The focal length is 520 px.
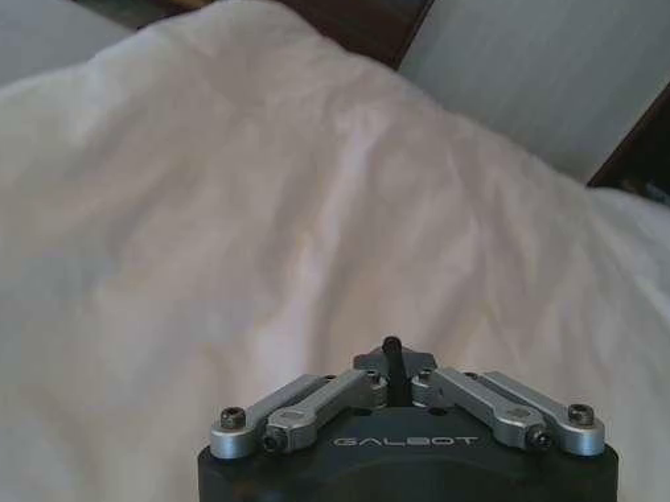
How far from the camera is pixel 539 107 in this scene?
3182 mm

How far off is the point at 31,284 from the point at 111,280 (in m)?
0.046

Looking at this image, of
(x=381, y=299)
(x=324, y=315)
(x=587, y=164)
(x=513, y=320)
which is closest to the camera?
(x=324, y=315)

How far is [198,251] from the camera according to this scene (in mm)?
369

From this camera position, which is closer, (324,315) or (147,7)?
(324,315)

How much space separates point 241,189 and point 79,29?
0.809 metres

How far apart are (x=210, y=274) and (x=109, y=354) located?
0.095 metres

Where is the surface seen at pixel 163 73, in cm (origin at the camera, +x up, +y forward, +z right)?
(18.2, 53.8, -17.5)

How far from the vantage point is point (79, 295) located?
0.293 meters

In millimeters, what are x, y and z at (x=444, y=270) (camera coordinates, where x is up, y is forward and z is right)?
(-19, 515, 110)

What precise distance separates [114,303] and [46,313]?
0.039 meters

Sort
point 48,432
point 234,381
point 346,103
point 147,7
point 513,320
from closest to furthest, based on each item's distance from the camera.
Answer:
point 48,432 < point 234,381 < point 513,320 < point 346,103 < point 147,7

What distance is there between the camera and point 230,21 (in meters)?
0.883

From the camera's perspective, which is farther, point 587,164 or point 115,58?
point 587,164

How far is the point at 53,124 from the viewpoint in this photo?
1.247ft

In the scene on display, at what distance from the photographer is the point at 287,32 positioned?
1050mm

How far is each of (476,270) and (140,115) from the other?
35.8cm

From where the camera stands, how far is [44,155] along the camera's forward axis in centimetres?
34.7

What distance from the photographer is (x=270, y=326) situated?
34.5 centimetres

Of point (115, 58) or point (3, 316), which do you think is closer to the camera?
point (3, 316)

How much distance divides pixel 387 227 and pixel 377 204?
1.67 inches

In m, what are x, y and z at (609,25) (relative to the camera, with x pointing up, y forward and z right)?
(1.313, 2.918, 1.601)

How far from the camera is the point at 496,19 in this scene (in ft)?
9.661
